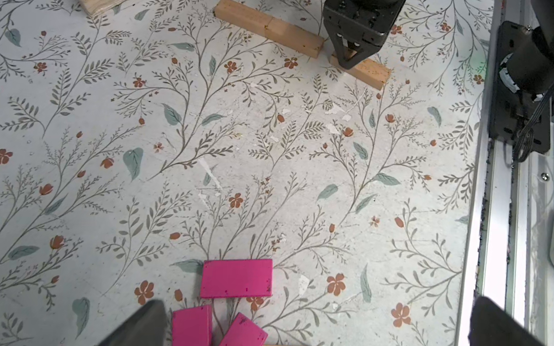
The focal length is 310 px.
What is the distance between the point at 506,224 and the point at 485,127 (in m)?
0.11

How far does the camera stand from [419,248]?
29.8 cm

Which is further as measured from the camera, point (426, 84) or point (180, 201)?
point (426, 84)

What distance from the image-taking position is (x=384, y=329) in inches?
10.86

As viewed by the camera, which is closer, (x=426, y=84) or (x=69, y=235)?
(x=69, y=235)

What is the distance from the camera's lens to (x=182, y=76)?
0.38 meters

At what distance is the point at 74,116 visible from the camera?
35.8cm

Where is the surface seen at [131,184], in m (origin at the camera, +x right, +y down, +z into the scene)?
(-0.141, 0.008, 0.329)

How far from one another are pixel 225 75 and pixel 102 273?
0.23 metres

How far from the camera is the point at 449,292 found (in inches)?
11.17

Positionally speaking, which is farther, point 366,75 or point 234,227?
point 366,75

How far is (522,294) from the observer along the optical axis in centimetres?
28.0

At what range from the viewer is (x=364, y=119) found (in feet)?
1.15

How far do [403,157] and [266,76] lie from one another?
188 mm

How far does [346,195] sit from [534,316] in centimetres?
20.1

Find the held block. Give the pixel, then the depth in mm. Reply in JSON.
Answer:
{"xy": [371, 76], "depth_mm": 359}

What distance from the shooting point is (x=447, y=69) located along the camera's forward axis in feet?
1.23

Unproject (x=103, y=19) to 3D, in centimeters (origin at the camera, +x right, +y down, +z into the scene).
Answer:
(-21.9, -18.6, 40.9)
